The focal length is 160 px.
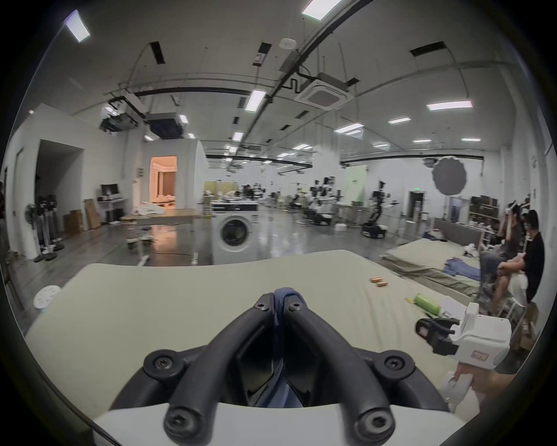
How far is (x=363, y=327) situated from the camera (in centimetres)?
47.2

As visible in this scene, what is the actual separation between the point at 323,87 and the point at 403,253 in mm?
3296

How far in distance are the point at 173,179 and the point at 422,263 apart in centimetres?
781.1

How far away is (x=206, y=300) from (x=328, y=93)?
13.027 ft

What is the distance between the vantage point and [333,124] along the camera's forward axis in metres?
6.649

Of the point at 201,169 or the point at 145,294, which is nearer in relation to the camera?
the point at 145,294

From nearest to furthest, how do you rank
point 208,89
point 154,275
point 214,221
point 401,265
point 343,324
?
point 343,324 < point 154,275 < point 401,265 < point 214,221 < point 208,89

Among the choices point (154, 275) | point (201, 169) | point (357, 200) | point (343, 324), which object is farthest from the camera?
point (201, 169)

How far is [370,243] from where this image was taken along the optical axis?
11.204ft

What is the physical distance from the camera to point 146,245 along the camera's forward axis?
2419 millimetres

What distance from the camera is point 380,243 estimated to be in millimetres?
3467

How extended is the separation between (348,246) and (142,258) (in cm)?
362.7

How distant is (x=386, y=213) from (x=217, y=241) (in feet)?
15.822

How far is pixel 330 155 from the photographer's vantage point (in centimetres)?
693.6

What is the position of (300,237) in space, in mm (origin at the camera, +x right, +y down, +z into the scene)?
(487, 332, 3720)

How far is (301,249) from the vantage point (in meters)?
2.926

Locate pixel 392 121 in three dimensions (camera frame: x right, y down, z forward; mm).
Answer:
(5430, -4882, 5677)

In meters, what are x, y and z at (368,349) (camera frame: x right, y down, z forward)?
(0.284, 0.400, 0.367)

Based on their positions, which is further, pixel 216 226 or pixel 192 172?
pixel 192 172

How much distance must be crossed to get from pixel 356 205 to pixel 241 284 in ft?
16.588

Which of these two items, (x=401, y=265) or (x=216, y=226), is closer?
(x=401, y=265)

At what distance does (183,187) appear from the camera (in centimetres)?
571.1

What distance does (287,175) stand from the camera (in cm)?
825.8
